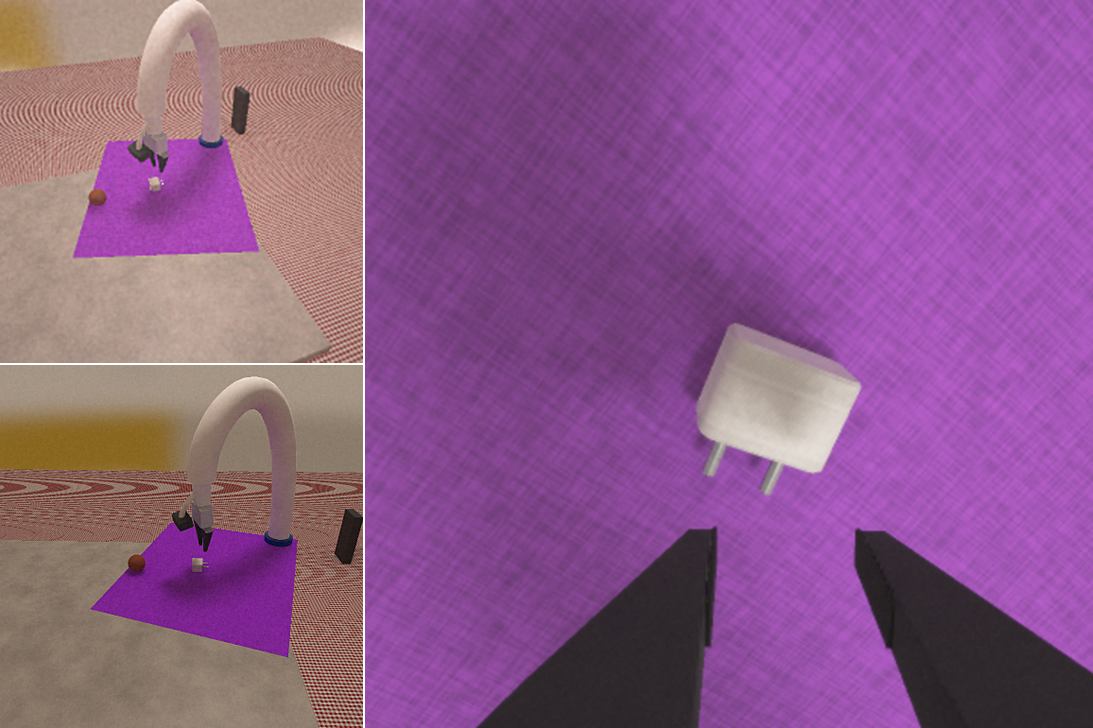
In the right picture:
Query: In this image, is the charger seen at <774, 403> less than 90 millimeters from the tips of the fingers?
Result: Yes.
